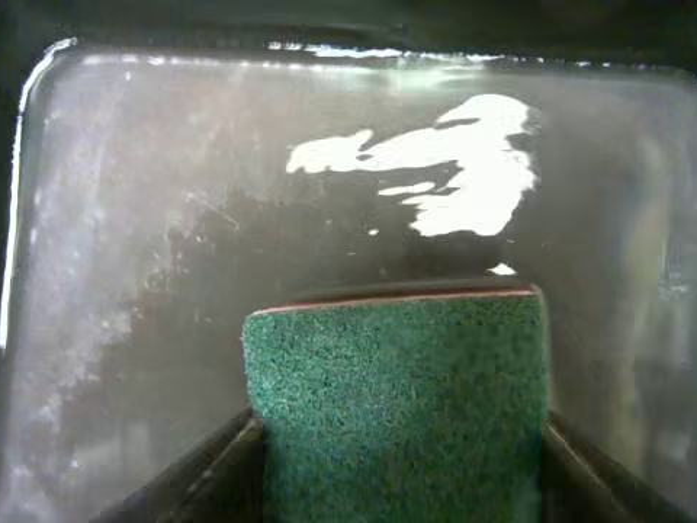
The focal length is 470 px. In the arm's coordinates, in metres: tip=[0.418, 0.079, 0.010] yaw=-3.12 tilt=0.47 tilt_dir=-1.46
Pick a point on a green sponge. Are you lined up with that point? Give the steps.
Green sponge: at (397, 384)
Spot straight below the gripper: (397, 432)
Offset right in the image ≈ 0.000 m
Offset up in the image ≈ 0.011 m
Image right, in the arm's axes = (cos(yaw), sin(yaw)) = (cos(-3.12), sin(-3.12)) = (-1.000, -0.022)
Image up, in the arm's axes = (-sin(yaw), cos(yaw)) = (0.022, -1.000)
Move = offset right · image right + offset up · image up = 0.000 · (-1.000, -0.022) + 0.011 · (0.022, -1.000) = (0.000, -0.011) m
Goal = tip + move = (0.418, 0.079) + (0.000, -0.011) = (0.418, 0.068) m
Length of the move = √(0.000² + (-0.011)²) = 0.011 m
Lined up (within 0.02 m)? 0.011 < 0.02, so yes
